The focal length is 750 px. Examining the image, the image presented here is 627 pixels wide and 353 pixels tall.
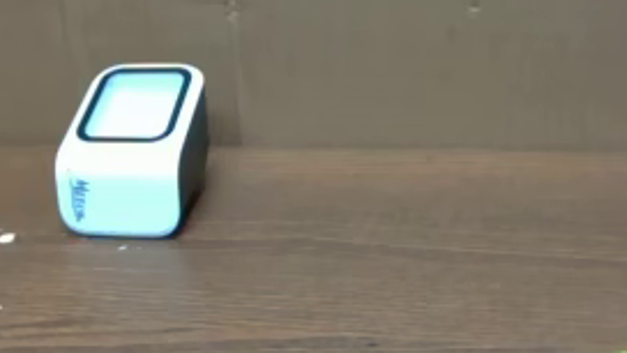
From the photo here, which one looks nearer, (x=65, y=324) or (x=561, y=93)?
(x=65, y=324)

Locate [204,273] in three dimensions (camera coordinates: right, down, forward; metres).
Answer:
(-0.070, 0.061, 0.472)

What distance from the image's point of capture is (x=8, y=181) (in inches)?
24.24

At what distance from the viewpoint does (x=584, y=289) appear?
0.441 metres

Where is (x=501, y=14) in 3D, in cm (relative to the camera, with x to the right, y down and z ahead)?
(14.6, -12.6, 59.3)

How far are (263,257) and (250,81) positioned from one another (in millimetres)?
209

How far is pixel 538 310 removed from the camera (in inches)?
16.69

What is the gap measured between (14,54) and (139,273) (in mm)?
304

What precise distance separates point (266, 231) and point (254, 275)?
0.178 feet

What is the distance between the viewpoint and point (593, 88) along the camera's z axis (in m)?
0.604

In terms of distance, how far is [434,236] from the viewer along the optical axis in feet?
1.648

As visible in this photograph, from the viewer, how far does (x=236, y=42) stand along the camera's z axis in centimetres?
63.4

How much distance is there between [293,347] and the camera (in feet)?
1.326

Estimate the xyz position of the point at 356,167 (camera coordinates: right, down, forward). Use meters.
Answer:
(0.033, -0.007, 0.607)

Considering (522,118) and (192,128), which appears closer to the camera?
(192,128)

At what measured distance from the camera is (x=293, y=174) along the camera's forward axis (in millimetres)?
598

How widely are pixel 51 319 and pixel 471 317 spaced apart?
0.243m

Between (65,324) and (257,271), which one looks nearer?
(65,324)

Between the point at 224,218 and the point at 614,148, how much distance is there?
32.1 cm

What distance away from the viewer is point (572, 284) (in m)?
0.446

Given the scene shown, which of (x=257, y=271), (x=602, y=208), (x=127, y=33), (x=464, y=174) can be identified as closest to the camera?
(x=257, y=271)

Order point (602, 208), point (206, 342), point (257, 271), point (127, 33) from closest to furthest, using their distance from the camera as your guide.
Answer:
point (206, 342)
point (257, 271)
point (602, 208)
point (127, 33)

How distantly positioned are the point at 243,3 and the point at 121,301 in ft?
0.931
